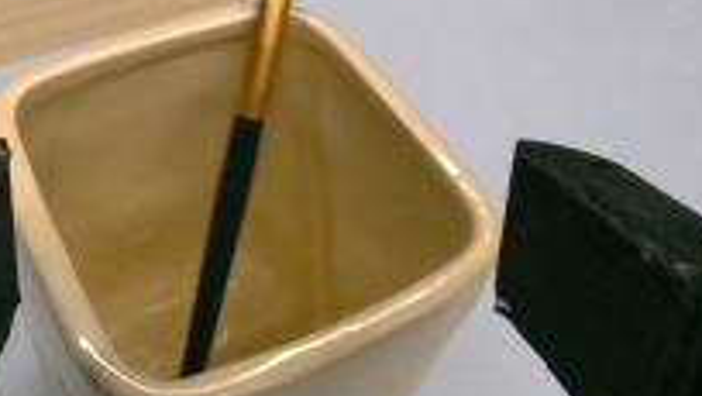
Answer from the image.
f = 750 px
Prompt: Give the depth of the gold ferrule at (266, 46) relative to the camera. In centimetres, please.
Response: 17.0 cm

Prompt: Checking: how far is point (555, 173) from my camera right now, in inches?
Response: 3.9 in

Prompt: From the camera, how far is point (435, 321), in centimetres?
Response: 14.0 cm

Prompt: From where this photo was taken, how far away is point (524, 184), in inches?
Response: 4.1 in

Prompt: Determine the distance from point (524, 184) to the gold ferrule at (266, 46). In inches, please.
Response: 3.3 in

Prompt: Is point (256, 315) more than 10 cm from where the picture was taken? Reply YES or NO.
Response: YES

